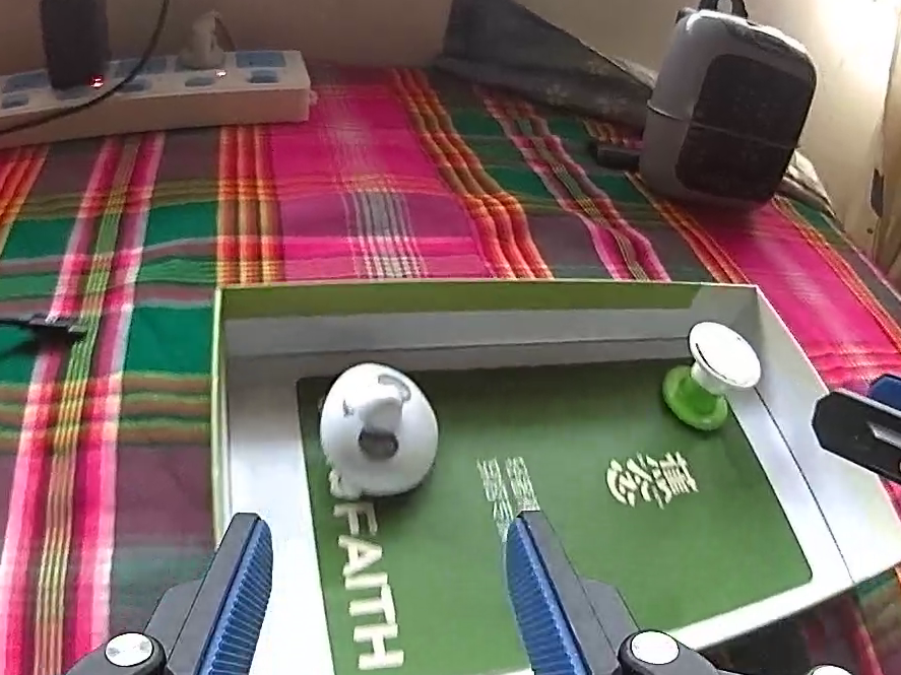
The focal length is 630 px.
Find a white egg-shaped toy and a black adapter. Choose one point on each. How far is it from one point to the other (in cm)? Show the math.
White egg-shaped toy: at (377, 421), depth ~ 19.4 cm
Black adapter: at (72, 9), depth ~ 30.2 cm
Offset across the image ~ 30.1 cm
Depth offset = 30.2 - 19.4 = 10.8 cm
Straight-line distance = sqrt(offset across the image**2 + depth offset**2) = sqrt(30.1**2 + 10.8**2) = 32.0 cm
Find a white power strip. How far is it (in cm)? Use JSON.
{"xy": [259, 82], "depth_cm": 35.9}
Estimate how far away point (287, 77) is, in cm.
37.0
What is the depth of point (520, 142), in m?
0.401
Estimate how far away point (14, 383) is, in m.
0.212
